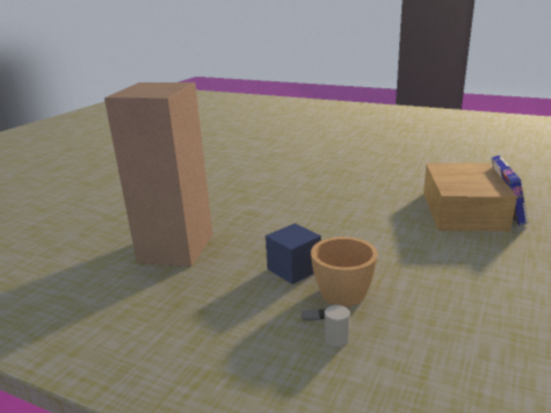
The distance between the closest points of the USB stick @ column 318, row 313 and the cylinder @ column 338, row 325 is 2 cm.
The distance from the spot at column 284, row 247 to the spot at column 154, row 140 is 19 cm.
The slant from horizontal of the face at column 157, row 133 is 90°.
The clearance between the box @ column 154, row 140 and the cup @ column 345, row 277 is 16 cm.
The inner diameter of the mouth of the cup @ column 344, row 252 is 6 cm.
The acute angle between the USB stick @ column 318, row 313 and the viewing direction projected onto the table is 89°.
